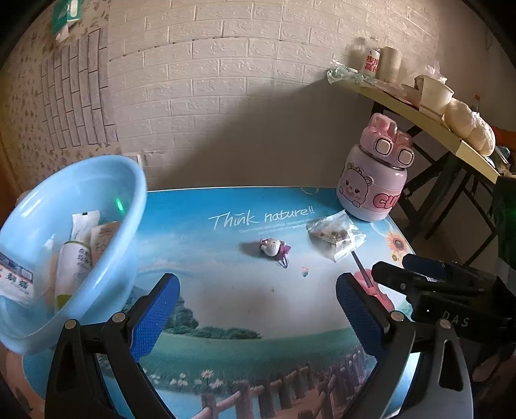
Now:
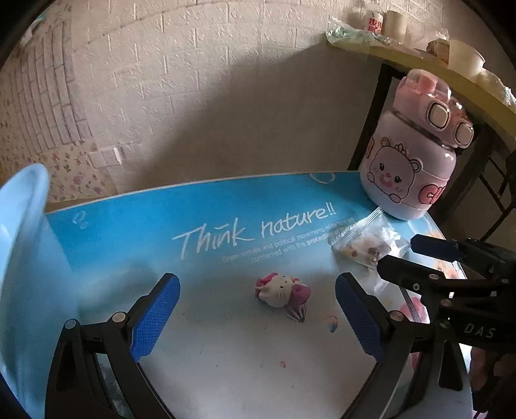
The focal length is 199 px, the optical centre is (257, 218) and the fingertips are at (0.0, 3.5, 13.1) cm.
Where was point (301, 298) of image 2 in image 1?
[284, 251]
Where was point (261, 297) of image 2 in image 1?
[262, 248]
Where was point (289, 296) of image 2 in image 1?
[277, 249]
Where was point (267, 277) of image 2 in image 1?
[266, 239]
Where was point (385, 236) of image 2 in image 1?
[344, 225]
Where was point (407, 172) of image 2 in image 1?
[362, 185]
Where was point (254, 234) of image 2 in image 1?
[260, 219]
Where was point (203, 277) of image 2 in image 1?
[227, 239]
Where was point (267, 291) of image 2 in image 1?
[266, 245]
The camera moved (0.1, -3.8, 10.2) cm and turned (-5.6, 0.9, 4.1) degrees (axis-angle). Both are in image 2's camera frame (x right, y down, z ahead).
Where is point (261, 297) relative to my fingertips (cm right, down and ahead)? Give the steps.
Same point in image 1: (262, 248)
Lens distortion: small
Without the rotation = (262, 248) rotated by (5.6, -0.9, -4.1) degrees = (260, 228)
Disparity in y = 228 − 297 = -69 px
Pixels from centre = 228 − 218 = 10 px
Depth = (focal length × move down − pixels from centre × move ahead) ÷ disparity = (199 × (-3.8) − 10 × 10.2) ÷ (-69) = (-756.2 − 102) ÷ (-69) = -858.2 ÷ (-69) = 12.4 cm
Right of the camera ≈ 0.2 cm
Down from the camera ≈ 5.3 cm
From the fingertips = (right, down, depth) − fingertips = (0.2, 5.3, 12.4) − (0.0, 3.5, 13.1) = (0.2, 1.8, -0.7) cm
Between the fingers? maybe
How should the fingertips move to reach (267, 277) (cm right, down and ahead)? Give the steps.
Same point in image 1: (266, 239)
Lens distortion: small
Without the rotation = (266, 239) rotated by (5.6, -0.9, -4.1) degrees = (264, 219)
Disparity in y = 219 − 277 = -58 px
Pixels from centre = 219 − 218 = 1 px
Depth = (focal length × move down − pixels from centre × move ahead) ÷ disparity = (199 × (-3.8) − 1 × 10.2) ÷ (-58) = (-756.2 − 10.2) ÷ (-58) = -766.4 ÷ (-58) = 13.2 cm
Right of the camera ≈ 0.7 cm
Down from the camera ≈ 4.1 cm
From the fingertips = (right, down, depth) − fingertips = (0.7, 4.1, 13.2) − (0.0, 3.5, 13.1) = (0.7, 0.6, 0.1) cm
Between the fingers? yes
